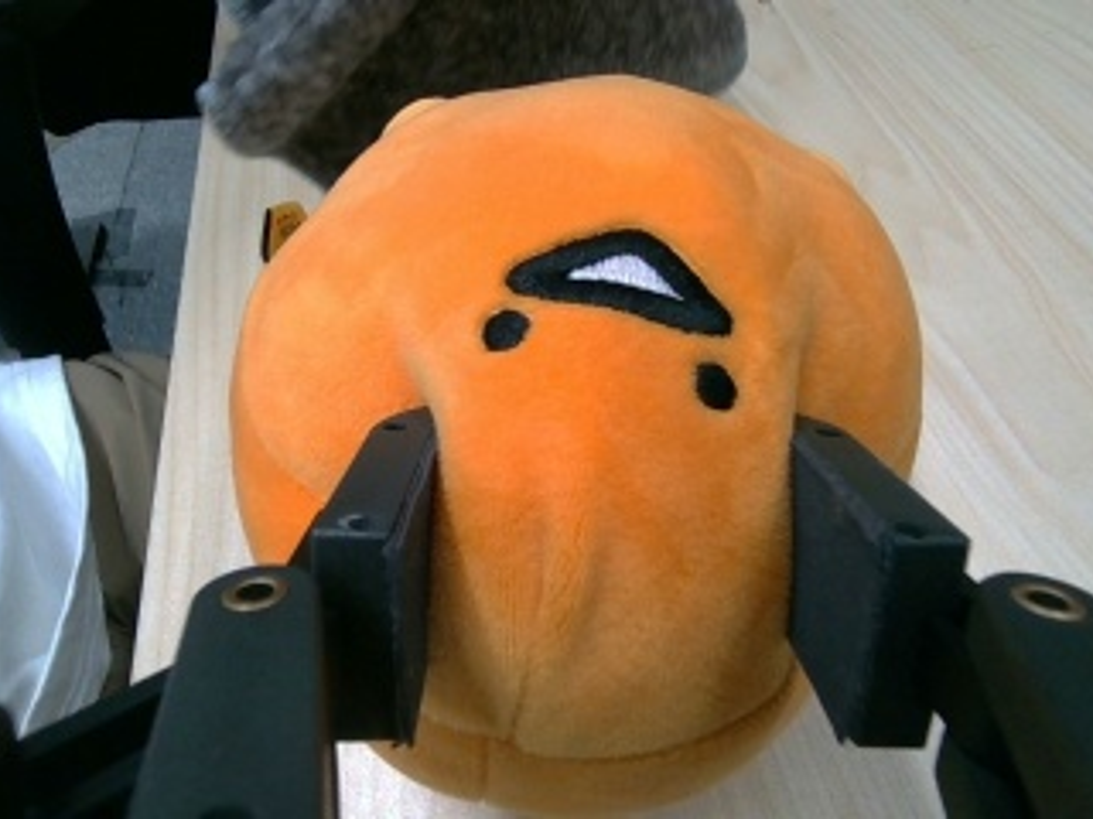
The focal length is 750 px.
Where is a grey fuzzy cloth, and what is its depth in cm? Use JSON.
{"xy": [329, 59], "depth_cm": 20.0}
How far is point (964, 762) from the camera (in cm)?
6.6
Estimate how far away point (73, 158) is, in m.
1.532
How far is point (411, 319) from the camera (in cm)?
8.9
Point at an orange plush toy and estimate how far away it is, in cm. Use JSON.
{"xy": [585, 271], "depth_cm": 8.6}
